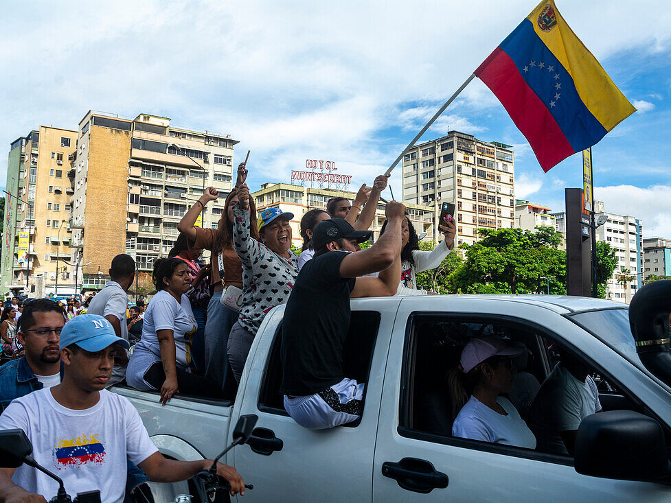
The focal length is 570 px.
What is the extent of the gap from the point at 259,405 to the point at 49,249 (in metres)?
77.7

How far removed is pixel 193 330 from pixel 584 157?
26.8ft

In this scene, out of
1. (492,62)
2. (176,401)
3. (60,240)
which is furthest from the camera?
(60,240)

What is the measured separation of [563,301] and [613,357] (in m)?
0.45

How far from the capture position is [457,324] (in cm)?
298

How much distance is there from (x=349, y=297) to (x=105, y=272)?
70107 millimetres

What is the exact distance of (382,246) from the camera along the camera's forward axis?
2595 mm

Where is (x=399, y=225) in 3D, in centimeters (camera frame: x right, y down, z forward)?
(32, -13, 287)

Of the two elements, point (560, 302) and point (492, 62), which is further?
point (492, 62)

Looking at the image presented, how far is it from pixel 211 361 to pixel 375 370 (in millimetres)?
1738

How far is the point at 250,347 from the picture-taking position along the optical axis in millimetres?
3347

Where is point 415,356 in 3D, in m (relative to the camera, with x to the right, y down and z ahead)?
(0.35, 0.46, 2.49)

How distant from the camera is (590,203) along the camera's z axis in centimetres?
946

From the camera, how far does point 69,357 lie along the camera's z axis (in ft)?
7.40

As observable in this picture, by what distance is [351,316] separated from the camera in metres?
2.75

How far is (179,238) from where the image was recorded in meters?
5.06

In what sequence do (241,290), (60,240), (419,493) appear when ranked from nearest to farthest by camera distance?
(419,493)
(241,290)
(60,240)

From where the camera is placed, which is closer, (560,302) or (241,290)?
(560,302)

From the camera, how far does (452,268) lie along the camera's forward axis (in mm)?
68871

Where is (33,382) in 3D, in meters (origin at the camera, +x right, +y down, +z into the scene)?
(-1.50, 0.65, 2.82)

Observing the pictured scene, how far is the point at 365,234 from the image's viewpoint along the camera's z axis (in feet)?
10.2

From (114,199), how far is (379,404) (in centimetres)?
7038
